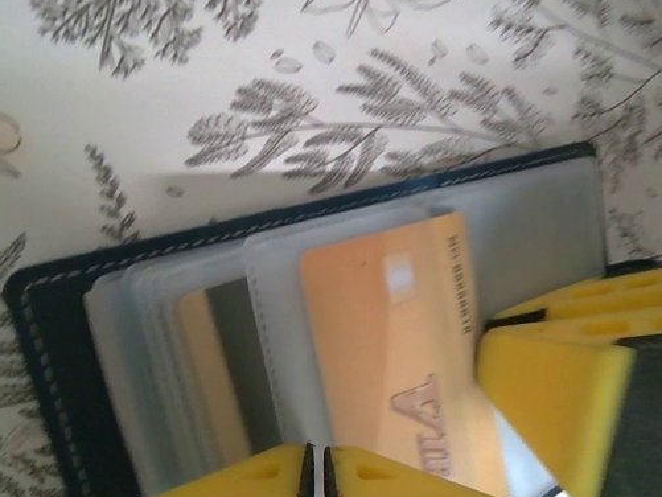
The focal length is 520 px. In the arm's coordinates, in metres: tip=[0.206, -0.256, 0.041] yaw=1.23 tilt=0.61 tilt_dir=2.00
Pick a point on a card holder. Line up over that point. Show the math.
Card holder: at (45, 292)
Going straight down, the gripper lands at: (277, 436)
Error right in the picture ~ -0.045 m
Error up in the picture ~ 0.033 m
Picture right, in the arm's axes = (cos(yaw), sin(yaw)) = (cos(1.23), sin(1.23)) = (0.334, 0.942)
Picture up, in the arm's axes = (-sin(yaw), cos(yaw)) = (-0.942, 0.334)
Move = error right * picture right + error up * picture up = -0.045 * (0.334, 0.942) + 0.033 * (-0.942, 0.334) = (-0.046, -0.031) m
Goal = tip + move = (0.206, -0.256) + (-0.046, -0.031) = (0.160, -0.287) m
Distance to move = sqrt((-0.046)**2 + (-0.031)**2) = 0.055 m
Already lined up (within 0.02 m)? 0.055 >= 0.02, so no
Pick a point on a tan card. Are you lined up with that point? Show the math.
Tan card: at (389, 294)
Going straight down, the gripper lands at: (277, 436)
Error right in the picture ~ 0.026 m
Error up in the picture ~ 0.031 m
Picture right, in the arm's axes = (cos(yaw), sin(yaw)) = (cos(1.23), sin(1.23)) = (0.334, 0.942)
Picture up, in the arm's axes = (-sin(yaw), cos(yaw)) = (-0.942, 0.334)
Move = error right * picture right + error up * picture up = 0.026 * (0.334, 0.942) + 0.031 * (-0.942, 0.334) = (-0.021, 0.035) m
Goal = tip + move = (0.206, -0.256) + (-0.021, 0.035) = (0.185, -0.221) m
Distance to move = sqrt((-0.021)**2 + 0.035**2) = 0.041 m
Lined up (within 0.02 m)? 0.041 >= 0.02, so no
